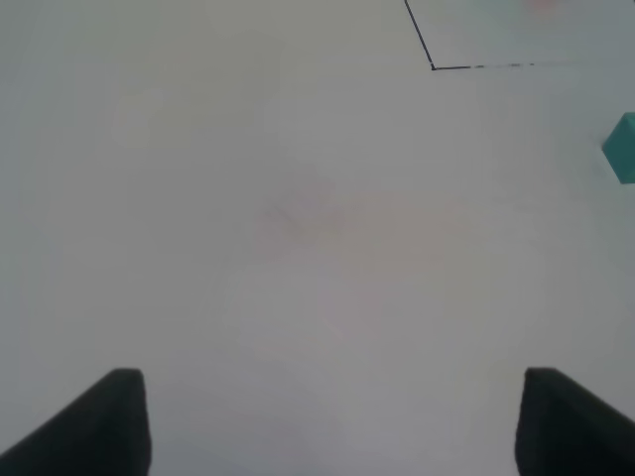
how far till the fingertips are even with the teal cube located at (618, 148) Approx. 355 mm
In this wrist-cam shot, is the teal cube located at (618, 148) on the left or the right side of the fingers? Right
